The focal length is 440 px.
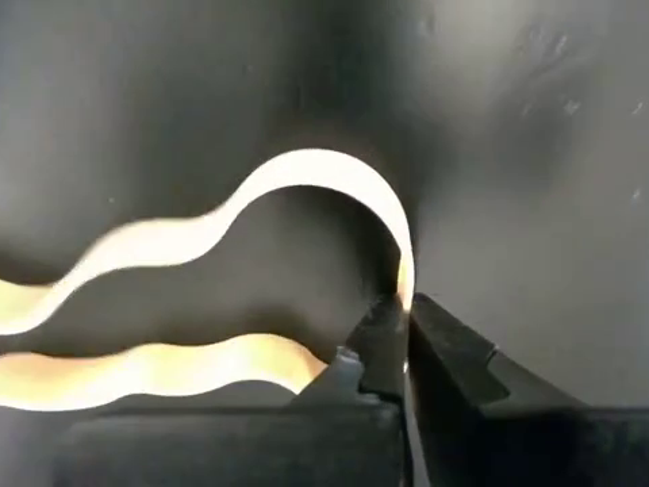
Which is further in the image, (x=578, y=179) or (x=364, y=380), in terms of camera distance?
(x=578, y=179)

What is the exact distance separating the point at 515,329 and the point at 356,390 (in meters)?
0.073

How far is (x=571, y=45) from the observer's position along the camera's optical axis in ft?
0.270

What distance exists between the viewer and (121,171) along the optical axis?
3.81 inches

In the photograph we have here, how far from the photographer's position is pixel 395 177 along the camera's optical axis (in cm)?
9.7

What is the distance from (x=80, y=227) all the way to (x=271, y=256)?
0.044 metres

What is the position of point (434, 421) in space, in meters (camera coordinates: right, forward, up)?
(0.020, 0.077, -0.032)

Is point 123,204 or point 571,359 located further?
point 571,359

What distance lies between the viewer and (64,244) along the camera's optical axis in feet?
0.348

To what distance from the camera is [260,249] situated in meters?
0.106

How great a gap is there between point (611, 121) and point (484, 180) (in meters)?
0.029

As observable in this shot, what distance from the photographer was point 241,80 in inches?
3.43

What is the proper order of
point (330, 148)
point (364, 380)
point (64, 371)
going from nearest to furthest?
point (364, 380)
point (330, 148)
point (64, 371)

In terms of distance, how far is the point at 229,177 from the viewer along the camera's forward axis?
3.82 inches

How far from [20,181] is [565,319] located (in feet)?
0.449

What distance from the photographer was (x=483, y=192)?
9.8 cm

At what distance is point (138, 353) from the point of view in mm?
120

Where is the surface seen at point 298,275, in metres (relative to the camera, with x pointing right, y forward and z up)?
(-0.006, 0.109, -0.008)

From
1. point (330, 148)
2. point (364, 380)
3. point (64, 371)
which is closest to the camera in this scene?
point (364, 380)

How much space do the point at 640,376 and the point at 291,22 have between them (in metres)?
0.138

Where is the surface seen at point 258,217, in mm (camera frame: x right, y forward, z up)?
(-15, 102, 6)
